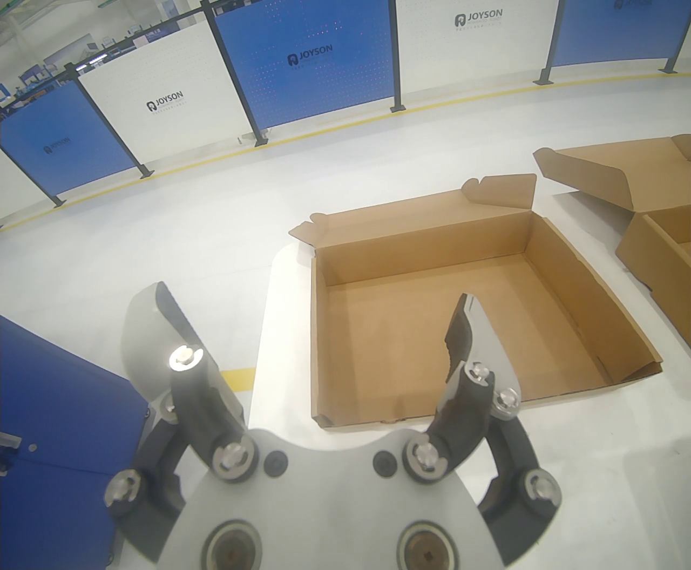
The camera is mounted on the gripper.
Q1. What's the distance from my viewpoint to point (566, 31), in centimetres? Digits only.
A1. 211.7

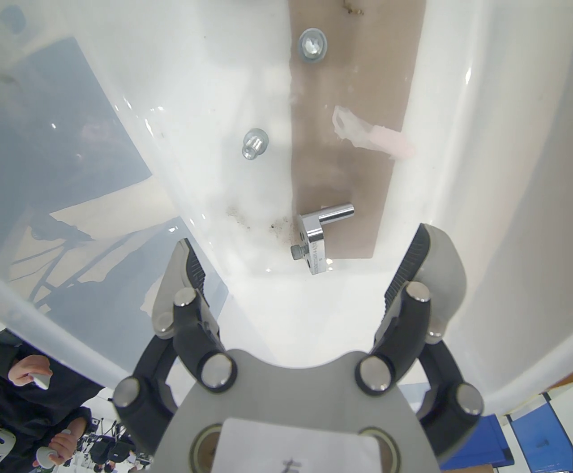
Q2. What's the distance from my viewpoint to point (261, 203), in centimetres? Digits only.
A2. 14.4

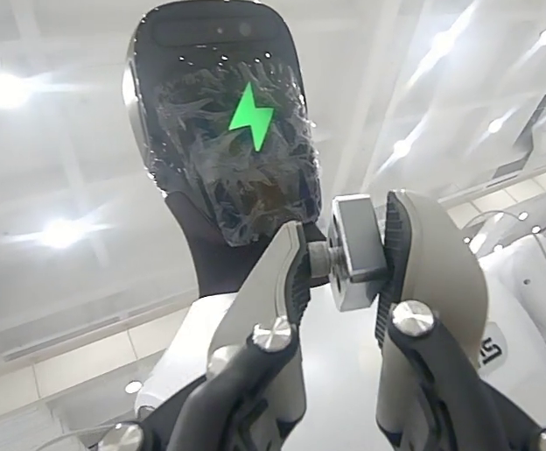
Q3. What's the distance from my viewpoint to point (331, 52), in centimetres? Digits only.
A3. 419.1

